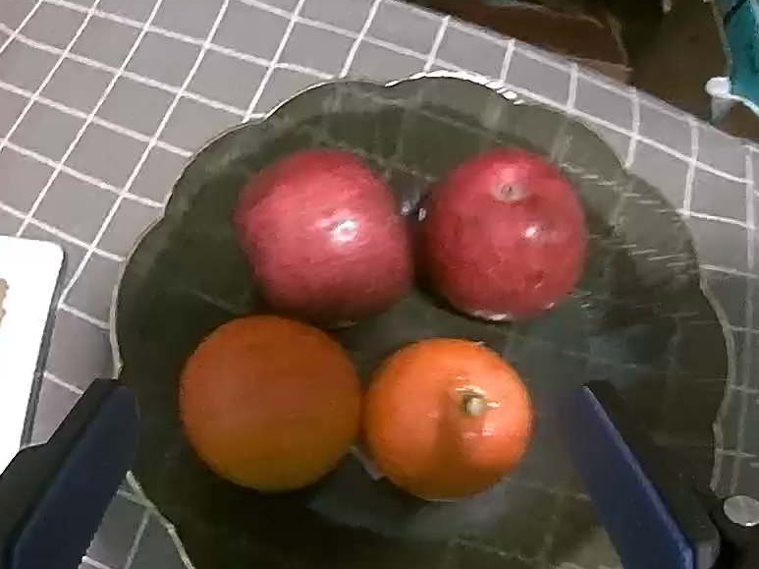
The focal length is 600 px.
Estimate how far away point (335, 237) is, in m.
0.214
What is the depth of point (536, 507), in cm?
22.4
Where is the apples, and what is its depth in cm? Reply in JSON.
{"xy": [502, 234], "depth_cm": 22.3}
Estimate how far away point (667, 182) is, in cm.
29.9
